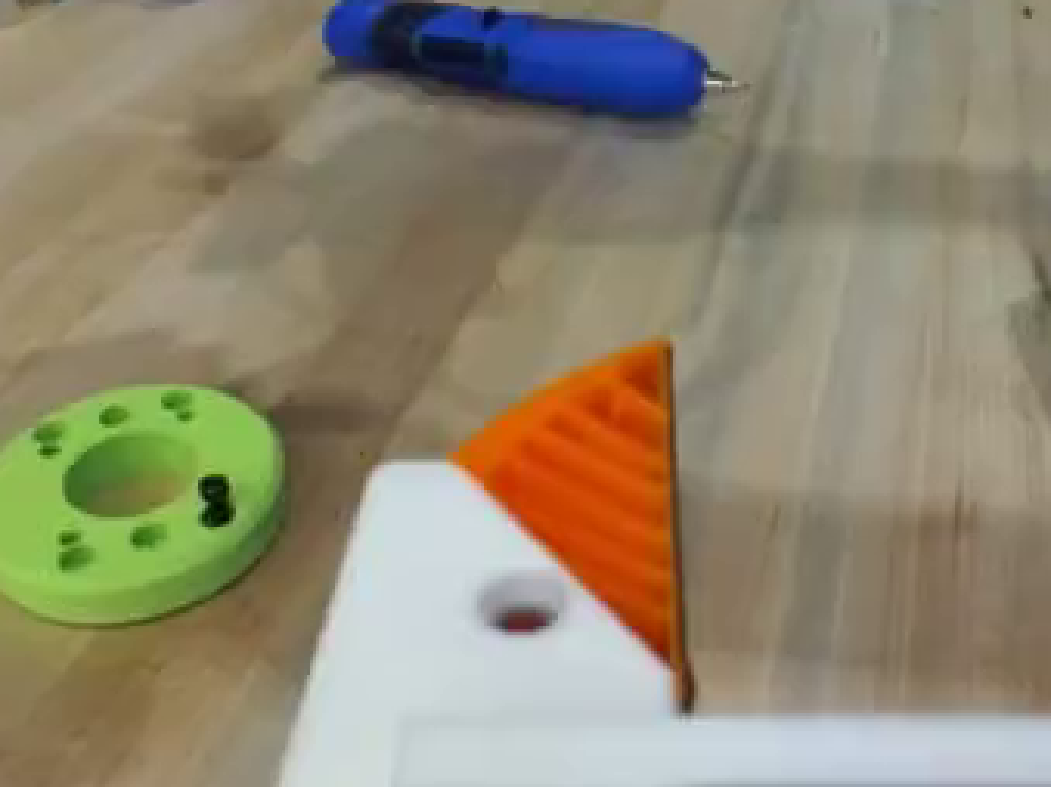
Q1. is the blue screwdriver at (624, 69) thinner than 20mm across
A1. no

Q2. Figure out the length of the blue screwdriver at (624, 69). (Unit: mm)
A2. 226mm

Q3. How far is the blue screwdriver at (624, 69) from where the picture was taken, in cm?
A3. 57.6cm

